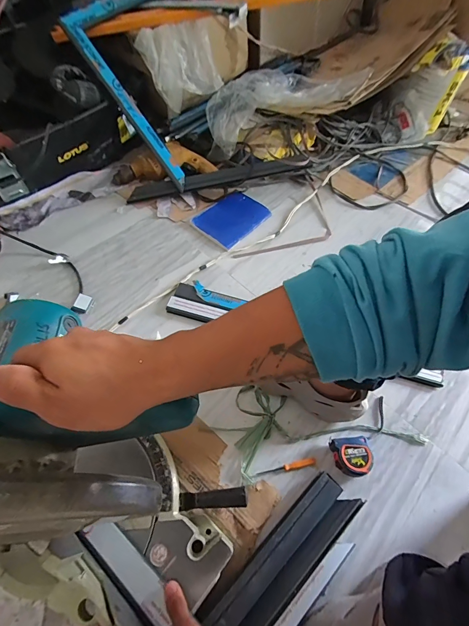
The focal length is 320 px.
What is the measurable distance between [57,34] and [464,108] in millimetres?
1595

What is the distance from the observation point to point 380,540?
0.560 metres

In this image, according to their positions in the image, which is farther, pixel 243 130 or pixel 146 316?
pixel 243 130

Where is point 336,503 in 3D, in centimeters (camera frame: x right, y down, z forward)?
(17.7, 33.1, 56.6)

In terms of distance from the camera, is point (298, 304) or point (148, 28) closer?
point (298, 304)

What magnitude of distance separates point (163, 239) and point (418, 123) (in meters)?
1.082

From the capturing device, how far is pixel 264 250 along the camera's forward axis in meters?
0.894

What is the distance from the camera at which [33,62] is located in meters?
0.957

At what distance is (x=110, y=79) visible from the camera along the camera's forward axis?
866mm

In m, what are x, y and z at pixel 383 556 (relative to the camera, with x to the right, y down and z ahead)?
(0.252, 0.411, 0.549)

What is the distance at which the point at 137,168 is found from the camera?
0.986 m

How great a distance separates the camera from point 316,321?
203mm

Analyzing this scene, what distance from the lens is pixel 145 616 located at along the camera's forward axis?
1.387 ft

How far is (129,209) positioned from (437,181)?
104.3 centimetres

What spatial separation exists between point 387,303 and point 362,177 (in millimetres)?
1081

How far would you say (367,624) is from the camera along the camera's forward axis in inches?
17.67

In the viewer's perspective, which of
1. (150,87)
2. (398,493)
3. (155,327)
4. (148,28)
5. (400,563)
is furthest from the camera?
(150,87)

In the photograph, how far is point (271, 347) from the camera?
212 millimetres

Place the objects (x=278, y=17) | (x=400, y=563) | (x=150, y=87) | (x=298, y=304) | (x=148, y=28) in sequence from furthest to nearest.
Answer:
(x=278, y=17), (x=150, y=87), (x=148, y=28), (x=400, y=563), (x=298, y=304)

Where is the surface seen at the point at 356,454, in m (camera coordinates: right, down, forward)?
(0.225, 0.260, 0.597)

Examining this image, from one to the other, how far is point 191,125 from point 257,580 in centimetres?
112.6

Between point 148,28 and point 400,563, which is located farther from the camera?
point 148,28

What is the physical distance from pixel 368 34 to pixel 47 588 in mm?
1807
